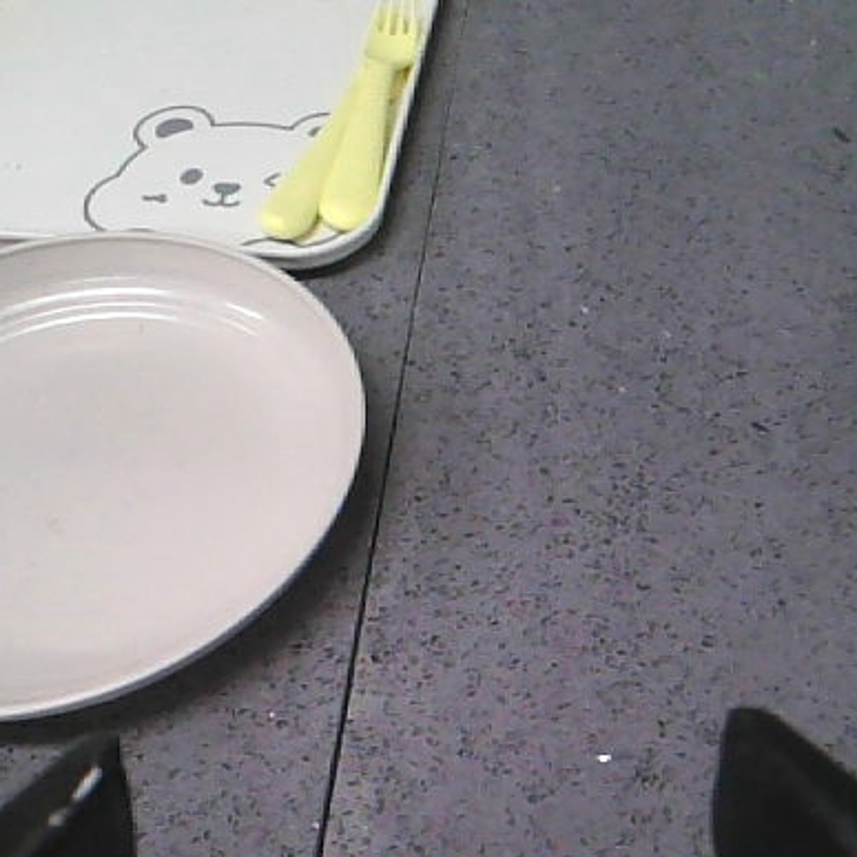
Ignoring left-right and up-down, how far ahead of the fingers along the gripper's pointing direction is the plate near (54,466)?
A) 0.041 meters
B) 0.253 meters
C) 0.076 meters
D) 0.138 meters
B
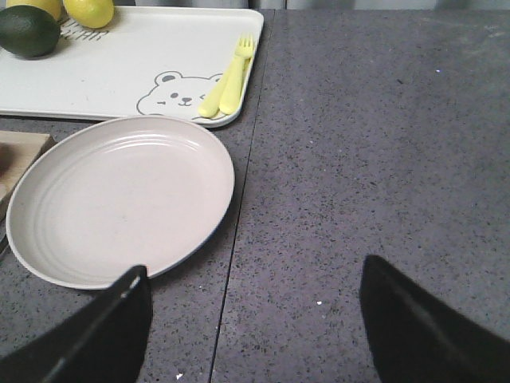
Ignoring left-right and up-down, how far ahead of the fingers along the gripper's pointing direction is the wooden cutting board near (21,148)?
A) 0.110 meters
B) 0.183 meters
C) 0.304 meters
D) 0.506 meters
C
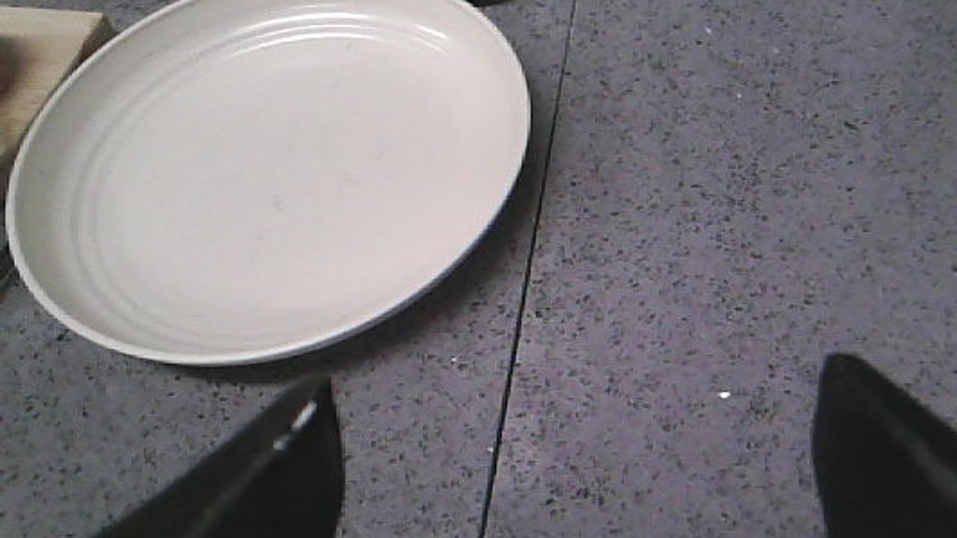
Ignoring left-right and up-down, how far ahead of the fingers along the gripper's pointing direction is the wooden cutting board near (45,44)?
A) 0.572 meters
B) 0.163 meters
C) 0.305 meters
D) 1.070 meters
C
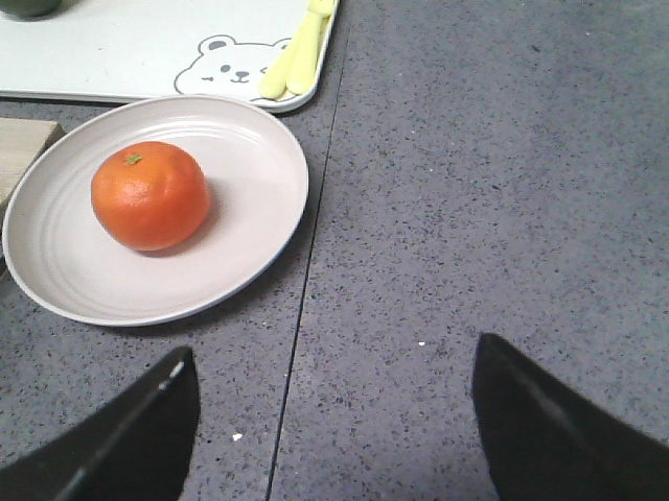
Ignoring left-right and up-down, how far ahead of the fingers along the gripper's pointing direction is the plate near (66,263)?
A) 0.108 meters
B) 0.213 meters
B
